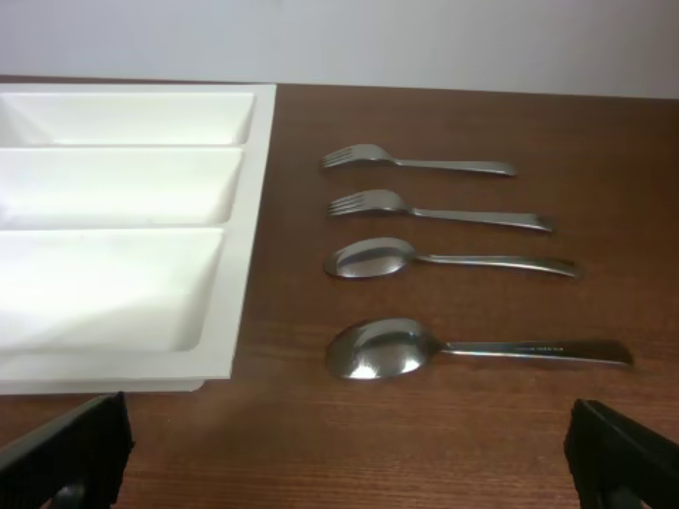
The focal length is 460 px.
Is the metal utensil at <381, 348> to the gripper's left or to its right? right
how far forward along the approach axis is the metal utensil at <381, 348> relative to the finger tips 6 in
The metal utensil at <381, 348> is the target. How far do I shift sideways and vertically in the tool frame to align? right by 1 in, down by 4 in
